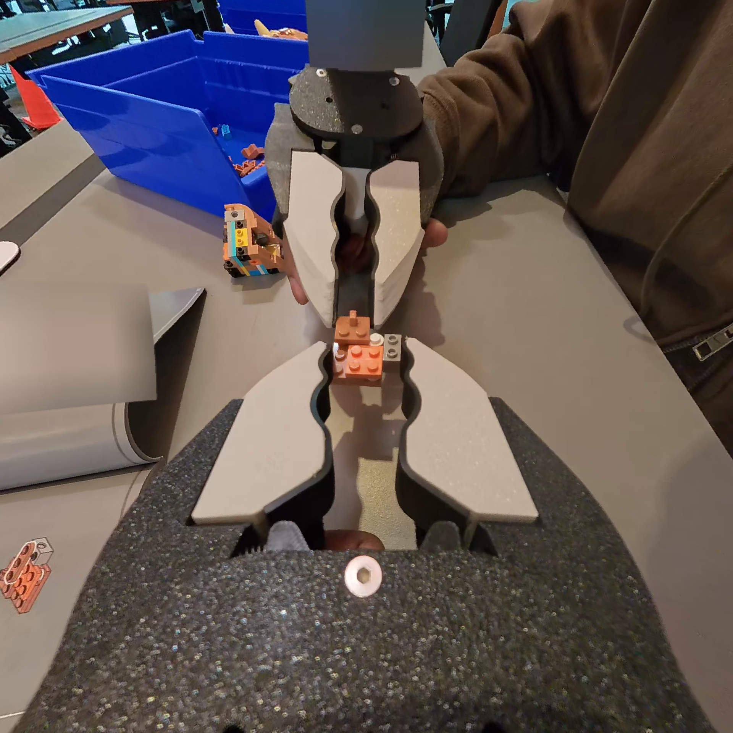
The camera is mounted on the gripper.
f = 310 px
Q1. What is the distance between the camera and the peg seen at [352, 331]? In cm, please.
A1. 14.6 cm

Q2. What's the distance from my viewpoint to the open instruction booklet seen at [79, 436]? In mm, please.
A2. 156 mm

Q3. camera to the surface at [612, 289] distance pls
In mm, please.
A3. 249 mm

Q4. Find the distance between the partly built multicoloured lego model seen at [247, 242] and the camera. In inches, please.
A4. 9.8 in

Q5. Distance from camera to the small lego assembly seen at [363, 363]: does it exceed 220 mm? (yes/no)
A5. No

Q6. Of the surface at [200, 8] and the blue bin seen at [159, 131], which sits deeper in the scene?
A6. The surface at [200, 8]

